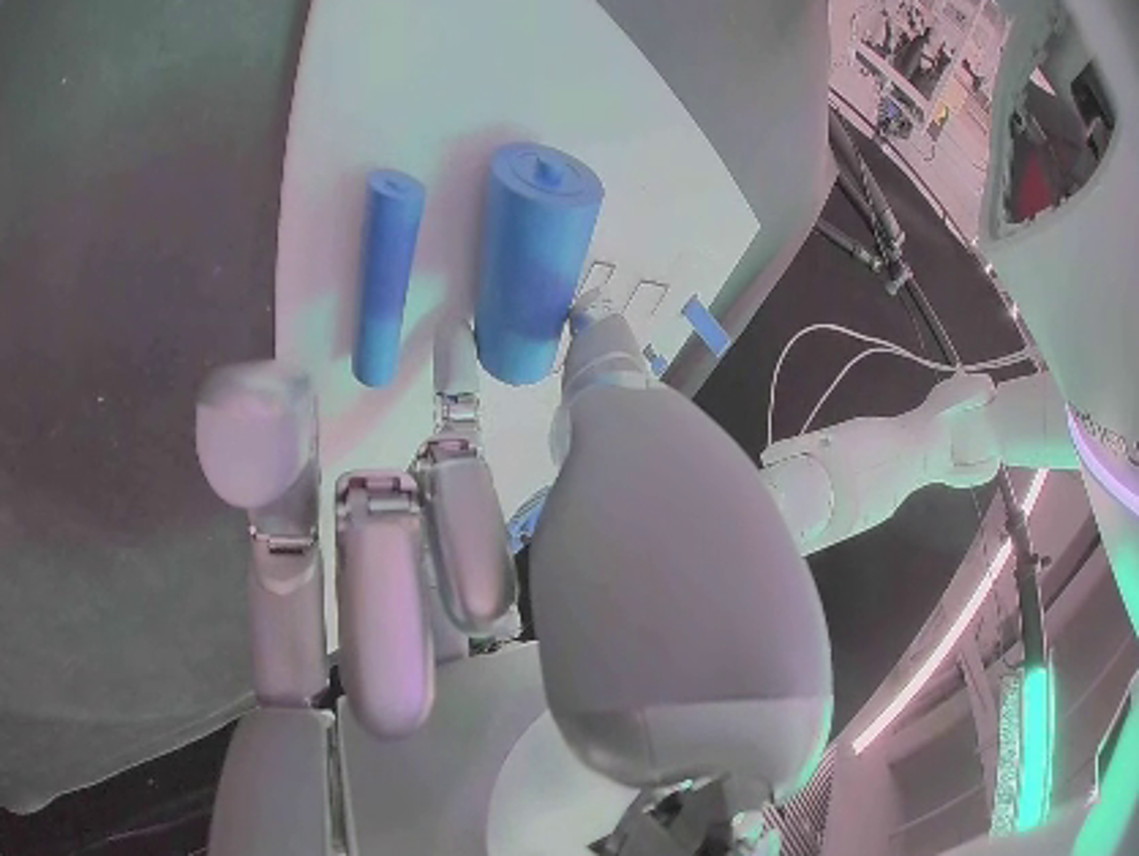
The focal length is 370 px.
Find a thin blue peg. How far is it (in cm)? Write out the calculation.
Position in the image: (388, 271)
Opposite edges: (377, 388), (397, 174)
Apparent size = √((397 − 377)² + (388 − 174)²) = 215 px
Actual size ≈ 4.9 cm
Depth = focal length × actual size ÷ apparent size = 370 × 4.9 ÷ 215 = 8.4 cm
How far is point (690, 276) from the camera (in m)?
0.255
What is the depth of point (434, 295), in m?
0.117
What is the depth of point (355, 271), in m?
0.091
